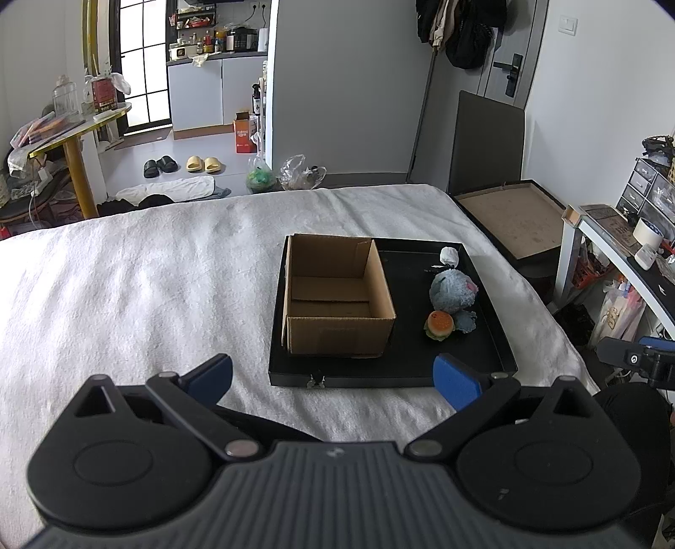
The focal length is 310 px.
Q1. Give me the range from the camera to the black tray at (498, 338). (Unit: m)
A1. About 0.492m from the camera.

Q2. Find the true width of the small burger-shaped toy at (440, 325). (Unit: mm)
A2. About 48mm, judging by the image.

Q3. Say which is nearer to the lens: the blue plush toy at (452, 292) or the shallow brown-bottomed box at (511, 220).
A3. The blue plush toy sits closer.

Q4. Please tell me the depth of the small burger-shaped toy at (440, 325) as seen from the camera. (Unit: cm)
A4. 48.9cm.

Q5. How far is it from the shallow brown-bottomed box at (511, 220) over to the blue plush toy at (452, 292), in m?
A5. Best guess: 0.515m.

